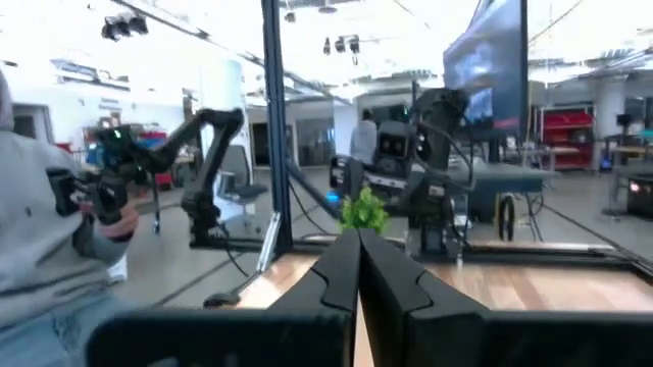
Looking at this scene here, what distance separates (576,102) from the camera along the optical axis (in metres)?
4.801

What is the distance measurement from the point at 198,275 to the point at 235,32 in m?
3.101

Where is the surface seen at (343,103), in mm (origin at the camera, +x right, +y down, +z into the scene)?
(216, -1101, 4468)

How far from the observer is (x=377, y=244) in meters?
0.091

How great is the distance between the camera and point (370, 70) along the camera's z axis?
14.965ft

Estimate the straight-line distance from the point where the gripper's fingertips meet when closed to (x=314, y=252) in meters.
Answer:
0.722

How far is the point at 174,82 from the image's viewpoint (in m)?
4.553

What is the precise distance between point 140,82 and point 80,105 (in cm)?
76.5

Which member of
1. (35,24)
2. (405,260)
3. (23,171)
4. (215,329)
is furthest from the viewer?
(35,24)

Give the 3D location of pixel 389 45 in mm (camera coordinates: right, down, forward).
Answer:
(825, -1869, 4432)

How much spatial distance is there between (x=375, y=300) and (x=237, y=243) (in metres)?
0.846

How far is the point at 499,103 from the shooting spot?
40.24 inches

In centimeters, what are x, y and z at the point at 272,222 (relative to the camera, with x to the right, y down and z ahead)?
(-12.9, 8.8, 79.9)

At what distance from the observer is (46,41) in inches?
152.14

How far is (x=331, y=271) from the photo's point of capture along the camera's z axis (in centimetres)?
7.4

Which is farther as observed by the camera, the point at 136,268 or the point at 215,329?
the point at 136,268

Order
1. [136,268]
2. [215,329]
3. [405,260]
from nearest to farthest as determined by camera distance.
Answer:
[215,329]
[405,260]
[136,268]

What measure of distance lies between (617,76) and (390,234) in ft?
18.786

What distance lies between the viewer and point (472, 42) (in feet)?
3.890

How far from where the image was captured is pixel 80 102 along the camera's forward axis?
13.601 feet

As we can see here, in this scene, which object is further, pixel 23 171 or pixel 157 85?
pixel 157 85

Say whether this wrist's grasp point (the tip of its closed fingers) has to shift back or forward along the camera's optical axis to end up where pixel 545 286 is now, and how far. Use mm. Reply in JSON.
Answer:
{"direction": "forward", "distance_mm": 487}

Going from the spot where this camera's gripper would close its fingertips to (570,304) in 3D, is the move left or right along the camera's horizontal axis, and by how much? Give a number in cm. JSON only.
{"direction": "right", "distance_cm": 38.1}

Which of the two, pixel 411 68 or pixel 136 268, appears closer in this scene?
pixel 136 268

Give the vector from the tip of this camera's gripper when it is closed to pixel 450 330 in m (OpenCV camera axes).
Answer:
(0.006, 0.001, -0.065)

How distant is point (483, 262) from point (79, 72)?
507.7 centimetres

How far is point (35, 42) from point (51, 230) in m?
4.571
